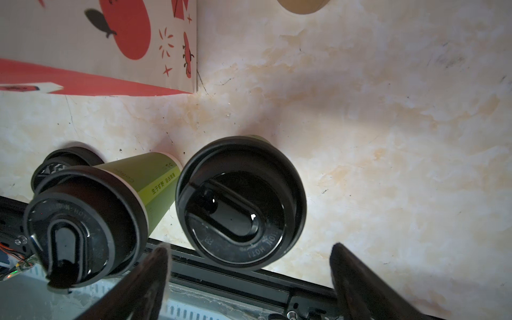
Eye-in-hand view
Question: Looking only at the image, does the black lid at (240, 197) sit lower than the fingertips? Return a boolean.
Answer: False.

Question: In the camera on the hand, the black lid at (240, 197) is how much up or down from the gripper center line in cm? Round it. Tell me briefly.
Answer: A correction of 2 cm up.

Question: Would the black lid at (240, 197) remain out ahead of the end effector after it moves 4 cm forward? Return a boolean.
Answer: False

